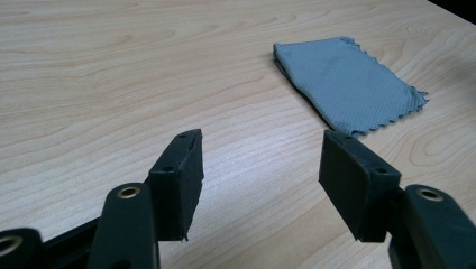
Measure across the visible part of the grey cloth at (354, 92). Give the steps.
Physical size ≈ 12.3 cm
Endpoints: (289, 43), (393, 121)
Size in the image = √((393 − 289)² + (121 − 43)²) = 130 px
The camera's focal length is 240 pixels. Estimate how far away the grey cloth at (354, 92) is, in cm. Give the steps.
Distance from the camera = focal length × physical size / size in the image = 240 × 12.3 / 130 = 22.7 cm
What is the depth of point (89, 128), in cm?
15.7
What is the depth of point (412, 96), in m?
0.236
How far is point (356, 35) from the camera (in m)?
0.315
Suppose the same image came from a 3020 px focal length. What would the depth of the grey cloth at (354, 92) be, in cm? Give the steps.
Distance from the camera = focal length × physical size / size in the image = 3020 × 12.3 / 130 = 285.7 cm
